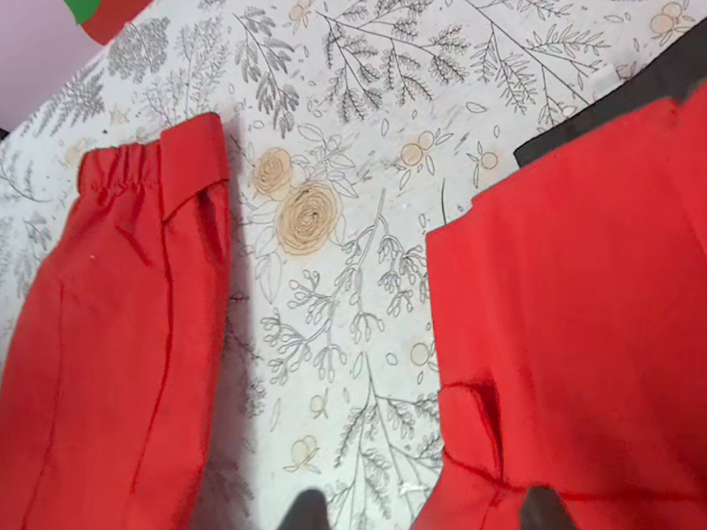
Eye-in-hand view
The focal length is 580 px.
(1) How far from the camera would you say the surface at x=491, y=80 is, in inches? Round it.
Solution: 11 inches.
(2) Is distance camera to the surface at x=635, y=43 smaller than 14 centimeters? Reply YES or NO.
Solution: NO.
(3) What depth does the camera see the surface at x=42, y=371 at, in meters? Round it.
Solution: 0.37 meters.
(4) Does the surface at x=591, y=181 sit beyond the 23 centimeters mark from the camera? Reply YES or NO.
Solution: NO.
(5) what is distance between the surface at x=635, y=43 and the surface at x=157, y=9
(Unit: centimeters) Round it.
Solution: 37 centimeters.
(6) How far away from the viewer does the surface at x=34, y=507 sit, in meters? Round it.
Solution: 0.34 meters.
